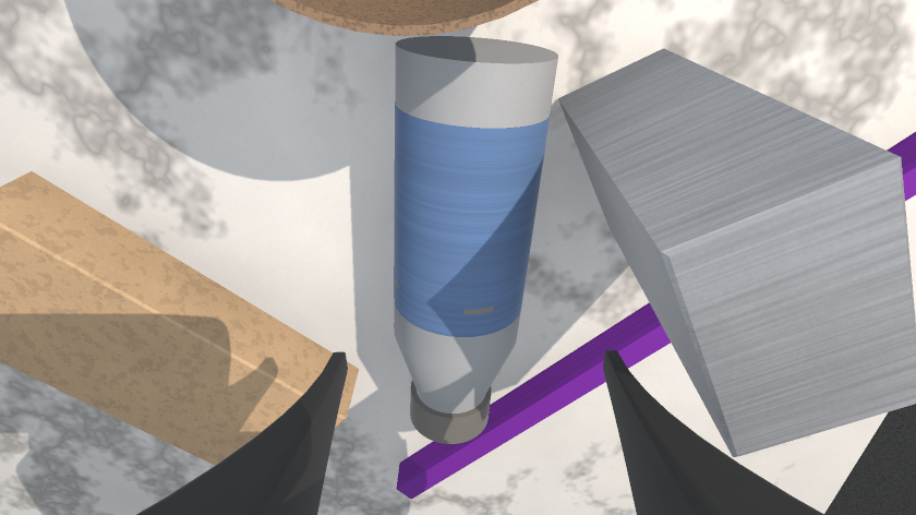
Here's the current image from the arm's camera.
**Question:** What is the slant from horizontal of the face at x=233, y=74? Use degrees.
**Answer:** About 0 deg.

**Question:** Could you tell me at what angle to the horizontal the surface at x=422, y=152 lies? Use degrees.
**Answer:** About 36 deg.

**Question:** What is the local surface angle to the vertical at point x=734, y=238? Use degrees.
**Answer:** About 90 deg.

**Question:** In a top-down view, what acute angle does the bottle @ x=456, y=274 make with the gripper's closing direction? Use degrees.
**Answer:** About 85 deg.

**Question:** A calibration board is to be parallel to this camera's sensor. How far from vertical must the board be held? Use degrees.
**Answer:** About 60 deg.

